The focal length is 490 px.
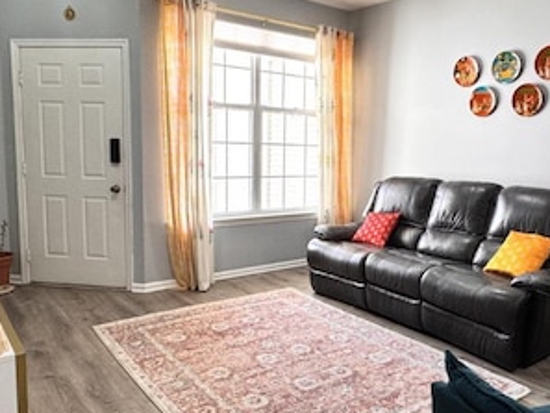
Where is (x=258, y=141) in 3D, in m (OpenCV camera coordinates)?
(-0.12, -0.64, 4.90)

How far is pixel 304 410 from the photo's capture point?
238 cm

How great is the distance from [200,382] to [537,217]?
8.07 ft

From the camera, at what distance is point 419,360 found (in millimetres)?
2877

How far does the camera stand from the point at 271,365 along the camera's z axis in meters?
2.85

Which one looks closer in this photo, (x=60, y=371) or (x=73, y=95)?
(x=60, y=371)

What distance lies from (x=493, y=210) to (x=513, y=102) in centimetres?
88

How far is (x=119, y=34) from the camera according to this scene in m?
4.12

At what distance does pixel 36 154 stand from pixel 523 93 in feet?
13.0

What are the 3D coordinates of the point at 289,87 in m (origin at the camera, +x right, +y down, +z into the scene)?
(0.19, -1.21, 5.02)

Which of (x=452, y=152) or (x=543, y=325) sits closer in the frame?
(x=543, y=325)

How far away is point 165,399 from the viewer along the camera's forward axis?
8.37ft

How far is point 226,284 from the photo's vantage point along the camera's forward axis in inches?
179

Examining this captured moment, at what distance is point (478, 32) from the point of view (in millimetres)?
3929

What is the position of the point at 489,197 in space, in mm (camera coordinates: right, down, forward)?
(1707, -76, 3686)

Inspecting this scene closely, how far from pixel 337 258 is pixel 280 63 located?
2.16 meters

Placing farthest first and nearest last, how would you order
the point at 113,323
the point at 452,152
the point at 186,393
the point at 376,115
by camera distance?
the point at 376,115 → the point at 452,152 → the point at 113,323 → the point at 186,393

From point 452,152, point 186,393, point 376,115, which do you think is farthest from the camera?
point 376,115

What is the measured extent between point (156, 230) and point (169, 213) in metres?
0.18

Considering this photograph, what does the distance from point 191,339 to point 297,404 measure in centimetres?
105

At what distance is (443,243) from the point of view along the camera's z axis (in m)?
3.76

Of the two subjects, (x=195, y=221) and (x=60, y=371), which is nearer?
(x=60, y=371)

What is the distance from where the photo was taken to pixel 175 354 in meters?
3.05
